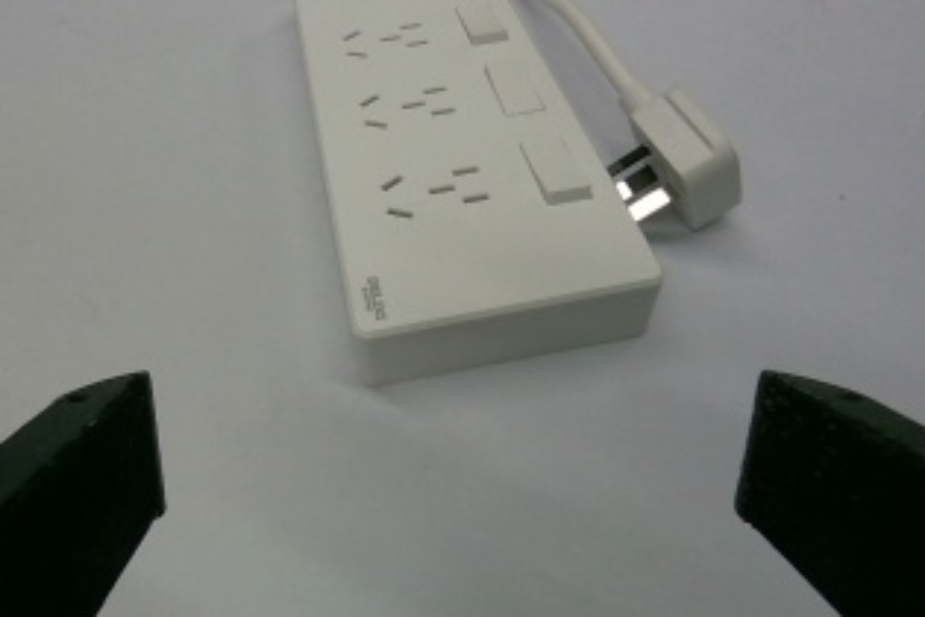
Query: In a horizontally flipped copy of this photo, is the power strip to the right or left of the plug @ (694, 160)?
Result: Right.
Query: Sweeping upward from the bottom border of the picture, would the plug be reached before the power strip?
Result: No.
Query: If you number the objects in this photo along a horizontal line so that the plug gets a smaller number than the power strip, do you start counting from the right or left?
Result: Right.
